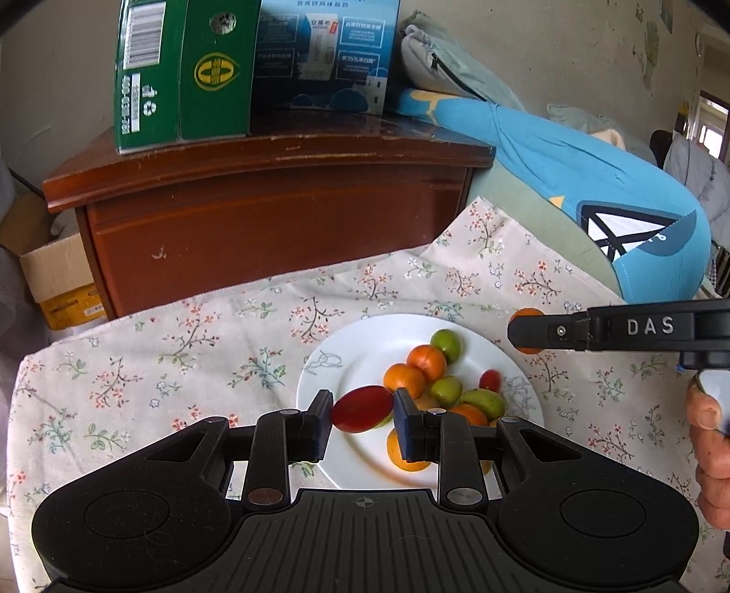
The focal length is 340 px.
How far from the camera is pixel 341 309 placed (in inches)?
13.39

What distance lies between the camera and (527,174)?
357 mm

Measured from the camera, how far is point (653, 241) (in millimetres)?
243

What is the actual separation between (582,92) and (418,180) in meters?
1.138

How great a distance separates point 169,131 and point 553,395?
0.416 meters

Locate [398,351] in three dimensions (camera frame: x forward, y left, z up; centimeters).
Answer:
(31.2, -2.9, -3.3)

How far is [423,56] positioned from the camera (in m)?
0.385

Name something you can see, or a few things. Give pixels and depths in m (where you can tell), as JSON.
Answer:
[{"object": "blue carton", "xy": [324, 50], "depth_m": 0.404}, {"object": "blue pillow", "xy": [593, 183], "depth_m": 0.285}, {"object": "red oval fruit", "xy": [358, 406], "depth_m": 0.142}, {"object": "open cardboard box", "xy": [59, 274]}, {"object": "brown wooden cabinet", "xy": [274, 219], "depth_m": 0.316}, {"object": "green carton", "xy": [183, 73], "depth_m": 0.179}]

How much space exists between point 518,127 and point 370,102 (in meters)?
0.241

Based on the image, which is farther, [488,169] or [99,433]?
[488,169]

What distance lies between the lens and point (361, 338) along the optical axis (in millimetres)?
309

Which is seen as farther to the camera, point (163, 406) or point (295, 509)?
point (163, 406)

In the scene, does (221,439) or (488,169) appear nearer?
(221,439)

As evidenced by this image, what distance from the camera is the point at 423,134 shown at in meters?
0.351

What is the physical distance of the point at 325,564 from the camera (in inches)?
1.70

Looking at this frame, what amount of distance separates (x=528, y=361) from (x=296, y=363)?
0.775 feet

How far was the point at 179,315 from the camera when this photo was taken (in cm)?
30.4

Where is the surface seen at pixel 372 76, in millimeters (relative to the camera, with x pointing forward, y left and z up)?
(437, -9, 373)
